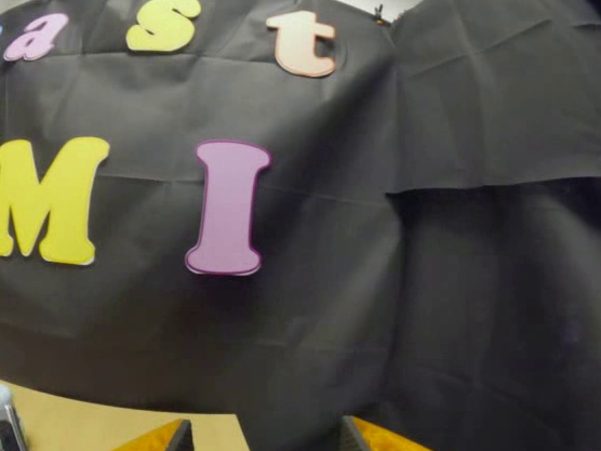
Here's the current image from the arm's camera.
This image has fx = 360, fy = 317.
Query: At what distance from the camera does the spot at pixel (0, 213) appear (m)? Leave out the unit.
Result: 0.622
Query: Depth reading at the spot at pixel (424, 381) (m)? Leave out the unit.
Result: 0.746
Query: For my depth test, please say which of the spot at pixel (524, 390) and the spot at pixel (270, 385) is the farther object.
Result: spot at pixel (270, 385)
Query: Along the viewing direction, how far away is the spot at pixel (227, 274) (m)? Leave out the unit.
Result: 0.724
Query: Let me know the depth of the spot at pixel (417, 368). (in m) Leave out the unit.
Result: 0.778
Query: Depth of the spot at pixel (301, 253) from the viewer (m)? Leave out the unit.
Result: 0.805
